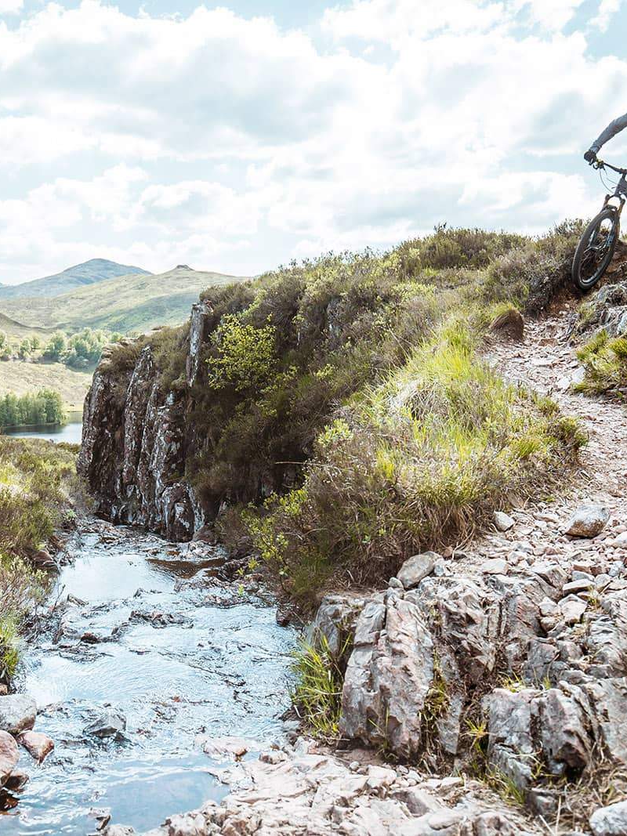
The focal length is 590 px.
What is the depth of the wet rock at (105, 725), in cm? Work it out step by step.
Edges: (83, 729), (126, 729)
Real span ~ 36.7 cm
Span in pixels = 126 - 83 = 43 px
Depth = focal length * real span / span in pixels = 590 * 36.7 / 43 = 503.6 cm
